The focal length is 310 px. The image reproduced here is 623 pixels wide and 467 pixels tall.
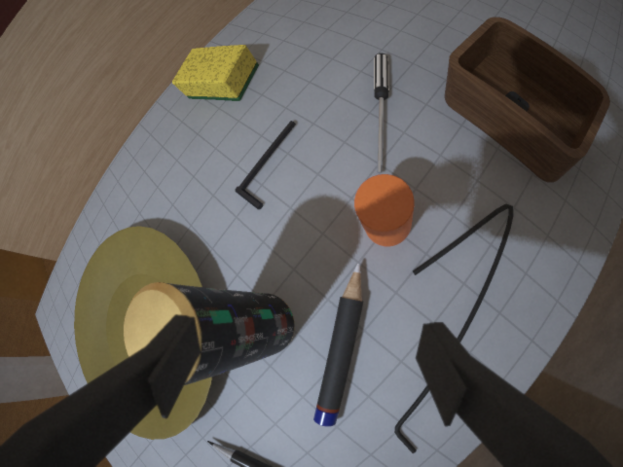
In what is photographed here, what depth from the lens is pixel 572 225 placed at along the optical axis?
19.4cm

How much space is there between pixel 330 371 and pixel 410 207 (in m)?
0.130

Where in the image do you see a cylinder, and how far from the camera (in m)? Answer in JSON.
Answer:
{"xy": [384, 209], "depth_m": 0.189}

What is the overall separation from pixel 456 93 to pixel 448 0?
0.584 ft

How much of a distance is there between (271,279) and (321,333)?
0.063 m

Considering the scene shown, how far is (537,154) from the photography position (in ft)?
0.628

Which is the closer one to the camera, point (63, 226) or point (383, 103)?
point (383, 103)

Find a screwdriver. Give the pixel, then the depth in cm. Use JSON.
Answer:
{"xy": [381, 96], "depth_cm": 25.7}

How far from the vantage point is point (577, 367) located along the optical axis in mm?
449

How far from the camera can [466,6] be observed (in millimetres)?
264

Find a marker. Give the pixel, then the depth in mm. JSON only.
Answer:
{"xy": [340, 352], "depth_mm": 213}

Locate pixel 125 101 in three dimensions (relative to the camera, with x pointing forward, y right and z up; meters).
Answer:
(0.481, -0.360, 0.255)

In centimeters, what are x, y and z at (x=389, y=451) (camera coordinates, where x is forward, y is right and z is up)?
(20.0, 6.3, -17.7)

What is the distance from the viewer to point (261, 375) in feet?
0.800

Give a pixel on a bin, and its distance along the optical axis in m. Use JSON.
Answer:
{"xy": [534, 83], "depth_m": 0.223}

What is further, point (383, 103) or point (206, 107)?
point (206, 107)

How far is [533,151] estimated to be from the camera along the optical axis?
0.634ft

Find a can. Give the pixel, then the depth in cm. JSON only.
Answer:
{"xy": [218, 322], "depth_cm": 14.1}

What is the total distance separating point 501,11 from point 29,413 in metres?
3.158

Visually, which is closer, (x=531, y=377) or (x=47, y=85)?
(x=531, y=377)

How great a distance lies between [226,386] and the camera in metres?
0.250

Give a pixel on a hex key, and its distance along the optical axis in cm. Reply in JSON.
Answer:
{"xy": [259, 165], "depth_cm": 28.2}

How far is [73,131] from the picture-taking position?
42.8cm
